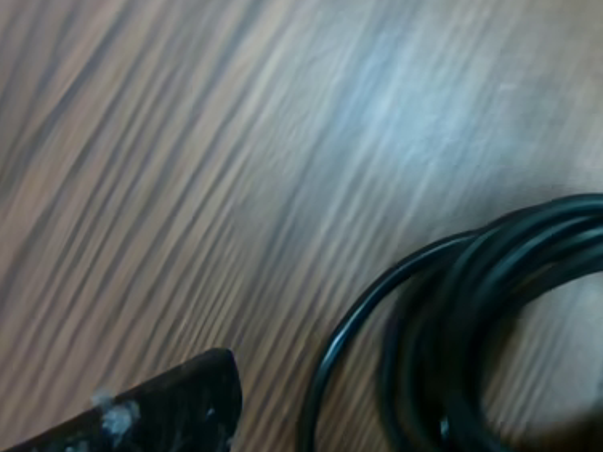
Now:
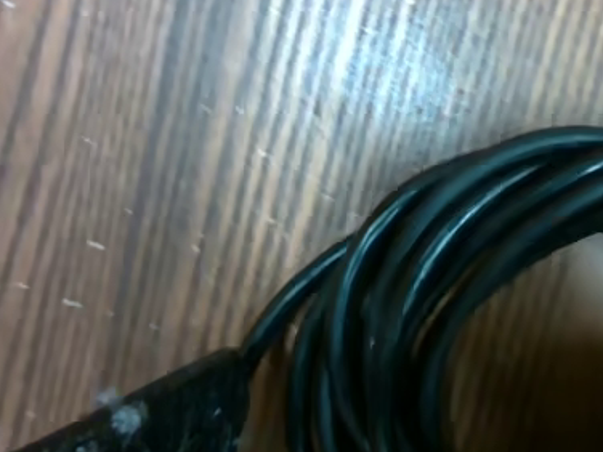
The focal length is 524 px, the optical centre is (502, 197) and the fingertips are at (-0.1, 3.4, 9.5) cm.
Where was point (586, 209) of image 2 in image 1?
out of view
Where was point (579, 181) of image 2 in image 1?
out of view
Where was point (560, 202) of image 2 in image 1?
[595, 246]
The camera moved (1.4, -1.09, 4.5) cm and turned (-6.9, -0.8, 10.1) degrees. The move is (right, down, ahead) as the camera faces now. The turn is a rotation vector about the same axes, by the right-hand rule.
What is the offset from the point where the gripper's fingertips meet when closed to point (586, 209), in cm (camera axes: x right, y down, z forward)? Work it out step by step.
Same point in image 1: out of view, so can't triangulate
Depth by eye ~ 9.4 cm
Right of the camera = (x - centre x) * depth / focal length = (586 - 502) * 9.4 / 524 = 1.5 cm
Down from the camera = (y - centre y) * depth / focal length = (209 - 197) * 9.4 / 524 = 0.2 cm
Offset = (right, down, depth) - fingertips = (1.5, 0.2, 9.4) - (-0.1, 3.4, 9.5) = (1.6, -3.2, -0.1) cm
Between the fingers? no
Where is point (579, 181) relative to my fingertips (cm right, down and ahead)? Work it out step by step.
Same point in image 1: out of view, so can't triangulate
Depth by eye ~ 9.5 cm
Right of the camera = (x - centre x) * depth / focal length = (579 - 502) * 9.5 / 524 = 1.4 cm
Down from the camera = (y - centre y) * depth / focal length = (181 - 197) * 9.5 / 524 = -0.3 cm
Offset = (right, down, depth) - fingertips = (1.4, -0.3, 9.5) - (-0.1, 3.4, 9.5) = (1.5, -3.7, 0.0) cm
Between the fingers? no
